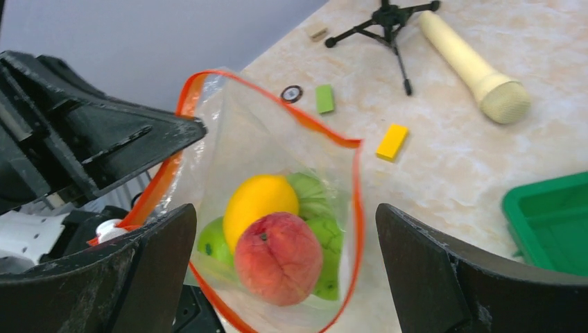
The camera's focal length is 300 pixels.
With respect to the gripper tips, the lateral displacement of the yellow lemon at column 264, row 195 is 0.02 m left.
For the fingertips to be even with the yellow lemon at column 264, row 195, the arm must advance 0.07 m.
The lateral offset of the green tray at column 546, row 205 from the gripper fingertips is 0.24 m right.
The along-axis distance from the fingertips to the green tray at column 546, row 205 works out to 0.07 m.
